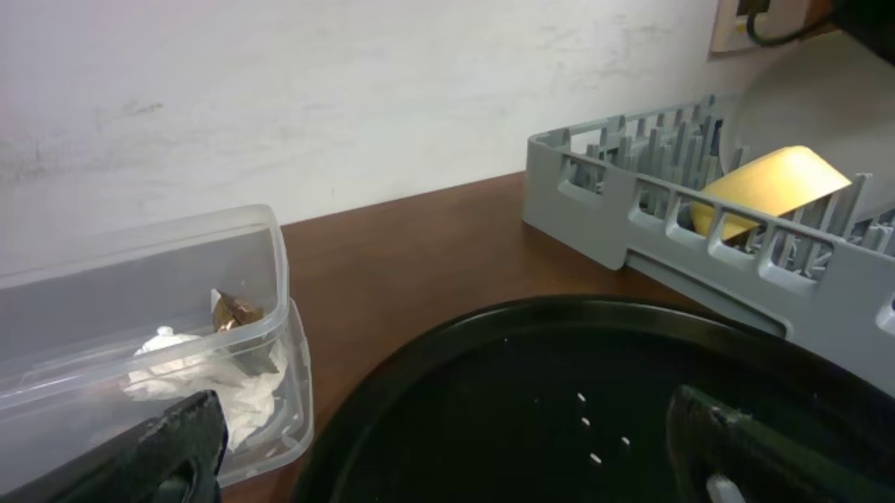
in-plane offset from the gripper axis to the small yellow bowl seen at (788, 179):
269 mm to the right, 32 mm down
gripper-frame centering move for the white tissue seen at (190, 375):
134 mm to the left, 89 mm down
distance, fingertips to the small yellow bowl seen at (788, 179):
386 mm
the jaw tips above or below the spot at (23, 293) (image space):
below
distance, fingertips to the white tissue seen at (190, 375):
196 mm
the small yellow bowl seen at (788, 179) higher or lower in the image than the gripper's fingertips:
higher
